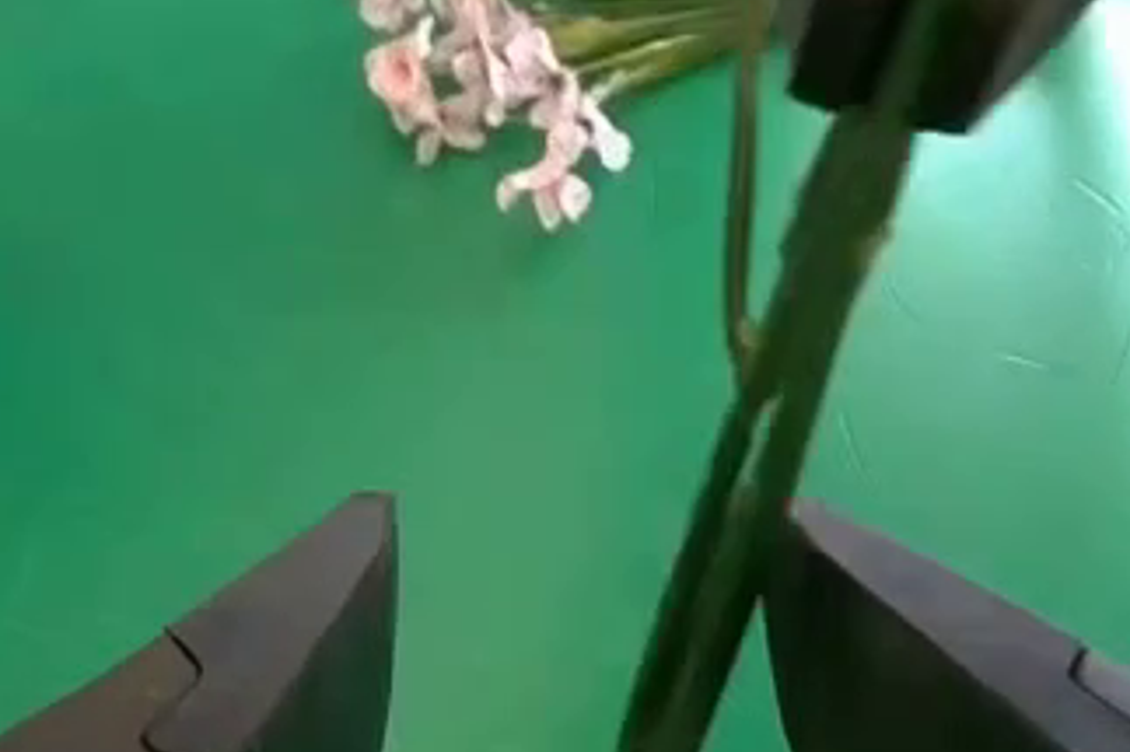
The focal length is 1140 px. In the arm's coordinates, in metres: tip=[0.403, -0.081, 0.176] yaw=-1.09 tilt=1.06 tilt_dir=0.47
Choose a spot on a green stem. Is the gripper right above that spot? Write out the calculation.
Green stem: at (732, 554)
Spot straight below the gripper: below the picture
Error right in the picture ≈ 0.015 m
Error up in the picture ≈ -0.006 m (measured in the arm's xy plane; from this camera angle, the point appears above the landing spot)
Picture right, in the arm's axes = (cos(yaw), sin(yaw)) = (cos(-1.09), sin(-1.09)) = (0.462, -0.887)
Picture up, in the arm's axes = (-sin(yaw), cos(yaw)) = (0.887, 0.462)
Move = error right × picture right + error up × picture up = 0.015 × (0.462, -0.887) + (-0.006) × (0.887, 0.462) = (0.002, -0.016) m
New position = tip + move = (0.403, -0.081) + (0.002, -0.016) = (0.405, -0.097) m
Length of the move = √(0.002² + (-0.016)²) = 0.016 m
Lined up (within 0.02 m)? 0.016 < 0.02, so yes
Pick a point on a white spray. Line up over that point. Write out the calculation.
White spray: at (488, 47)
Spot straight below the gripper: below the picture
Error right in the picture ≈ 0.008 m
Error up in the picture ≈ 0.295 m
Picture right, in the arm's axes = (cos(yaw), sin(yaw)) = (cos(-1.09), sin(-1.09)) = (0.462, -0.887)
Picture up, in the arm's axes = (-sin(yaw), cos(yaw)) = (0.887, 0.462)
Move = error right × picture right + error up × picture up = 0.008 × (0.462, -0.887) + 0.295 × (0.887, 0.462) = (0.265, 0.129) m
New position = tip + move = (0.403, -0.081) + (0.265, 0.129) = (0.668, 0.048) m
Length of the move = √(0.265² + 0.129²) = 0.295 m
Lined up already (within 0.02 m)? 0.295 ≥ 0.02, so no
